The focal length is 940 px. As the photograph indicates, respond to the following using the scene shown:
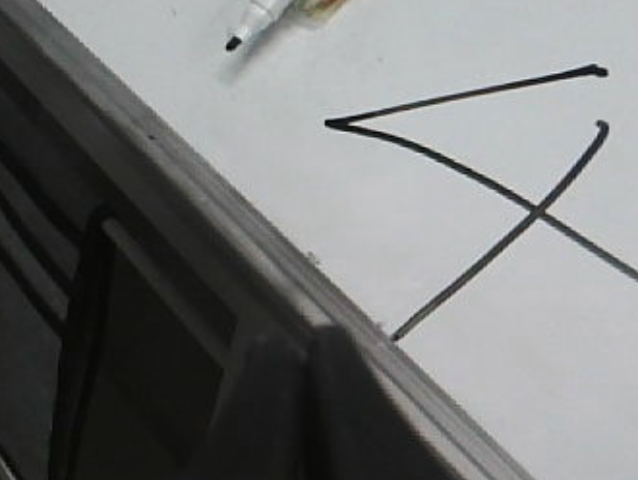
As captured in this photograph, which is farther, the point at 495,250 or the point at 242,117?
the point at 242,117

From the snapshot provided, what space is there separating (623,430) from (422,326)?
80mm

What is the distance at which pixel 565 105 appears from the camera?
0.39 metres

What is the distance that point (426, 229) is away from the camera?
1.262 feet

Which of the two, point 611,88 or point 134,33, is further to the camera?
point 134,33

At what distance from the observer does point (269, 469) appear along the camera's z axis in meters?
0.08

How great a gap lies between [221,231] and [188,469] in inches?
13.11

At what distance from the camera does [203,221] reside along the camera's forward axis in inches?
16.69

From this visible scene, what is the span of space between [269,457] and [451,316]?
285 millimetres

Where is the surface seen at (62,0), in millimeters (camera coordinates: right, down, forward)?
(-145, -135, 526)

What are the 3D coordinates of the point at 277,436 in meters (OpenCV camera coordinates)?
(-0.004, 0.018, 0.089)

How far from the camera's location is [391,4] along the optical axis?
0.44 meters

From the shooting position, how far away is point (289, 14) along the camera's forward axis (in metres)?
0.46

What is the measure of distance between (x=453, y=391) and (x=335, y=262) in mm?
74

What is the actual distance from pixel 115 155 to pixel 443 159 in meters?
0.18

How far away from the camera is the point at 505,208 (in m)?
0.38

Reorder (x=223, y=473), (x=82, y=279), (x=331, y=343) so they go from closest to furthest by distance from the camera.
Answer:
(x=223, y=473), (x=331, y=343), (x=82, y=279)

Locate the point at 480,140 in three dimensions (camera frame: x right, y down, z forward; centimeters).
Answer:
(6.7, -4.1, 39.3)

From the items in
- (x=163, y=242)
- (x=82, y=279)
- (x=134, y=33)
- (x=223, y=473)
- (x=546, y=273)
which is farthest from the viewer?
(x=82, y=279)

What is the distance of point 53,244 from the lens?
659 millimetres

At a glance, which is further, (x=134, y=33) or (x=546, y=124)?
(x=134, y=33)

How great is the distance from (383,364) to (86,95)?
22.5 centimetres

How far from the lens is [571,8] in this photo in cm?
40.4
